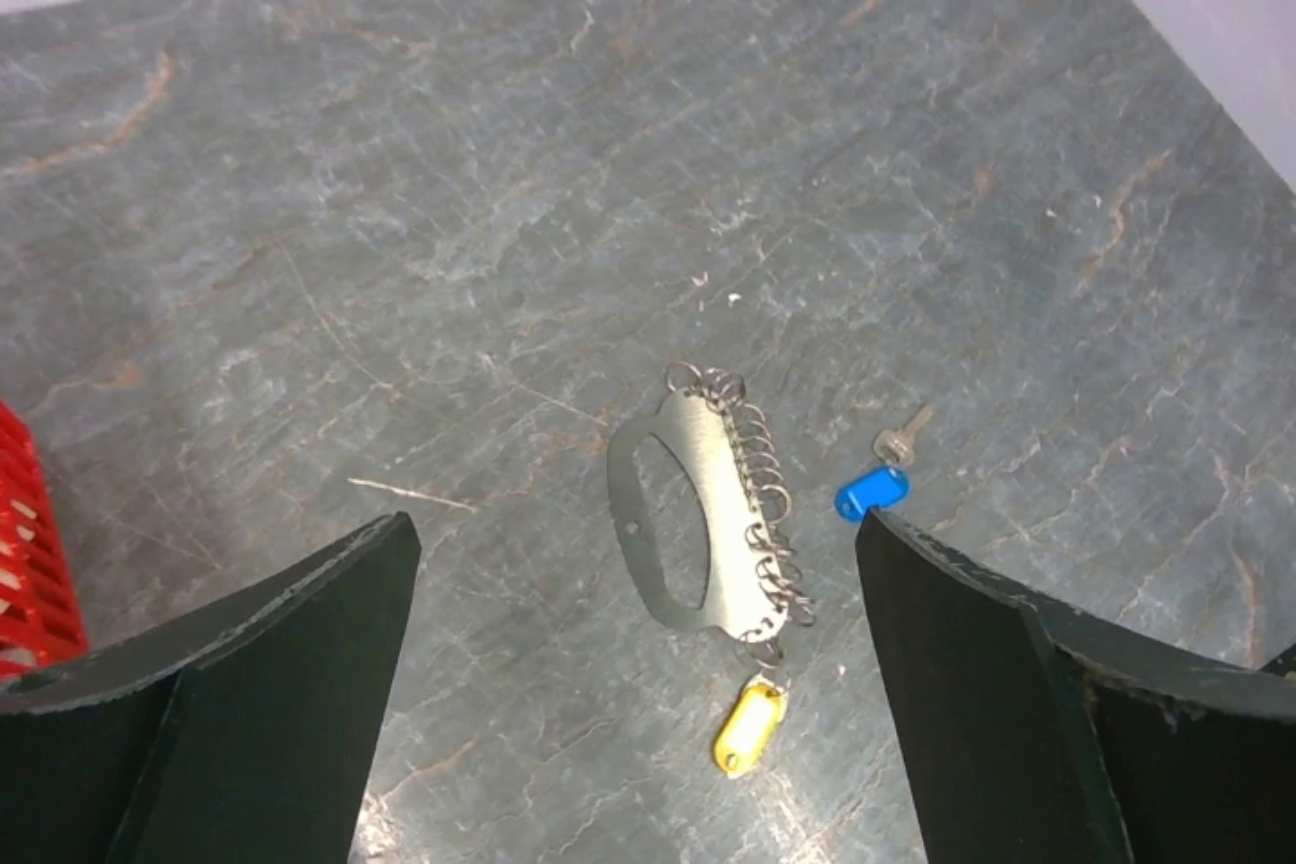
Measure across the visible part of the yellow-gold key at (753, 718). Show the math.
Actual size ≈ 5.0 cm
Edge pixels: (725, 771), (773, 684)
Apparent size = √((773 - 725)² + (771 - 684)²) = 99 px
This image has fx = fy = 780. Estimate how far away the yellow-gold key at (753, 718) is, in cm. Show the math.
Depth = focal length × actual size / apparent size = 780 × 5.0 / 99 = 39.4 cm
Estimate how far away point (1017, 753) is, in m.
0.09
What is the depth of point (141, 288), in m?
0.43
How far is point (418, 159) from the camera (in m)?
0.49
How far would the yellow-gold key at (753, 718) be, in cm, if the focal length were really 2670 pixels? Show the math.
Depth = focal length × actual size / apparent size = 2670 × 5.0 / 99 = 134.8 cm
